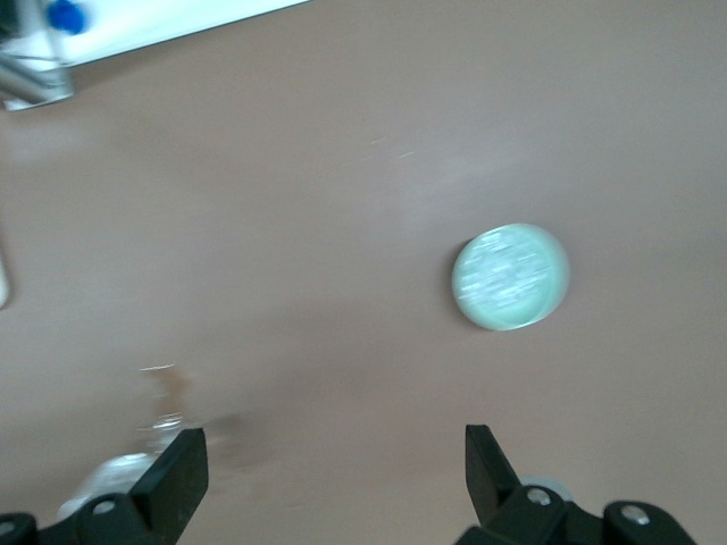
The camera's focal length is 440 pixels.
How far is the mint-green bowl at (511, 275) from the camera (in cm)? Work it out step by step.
Physical span ≈ 13.4 cm
Opposite edges: (495, 230), (526, 324)
Span in the image = √((526 − 495)² + (324 − 230)²) = 99 px
Depth = focal length × physical span / span in the image = 440 × 13.4 / 99 = 59.6 cm
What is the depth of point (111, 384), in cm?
64.1
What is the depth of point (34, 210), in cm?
62.5
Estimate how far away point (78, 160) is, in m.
0.620
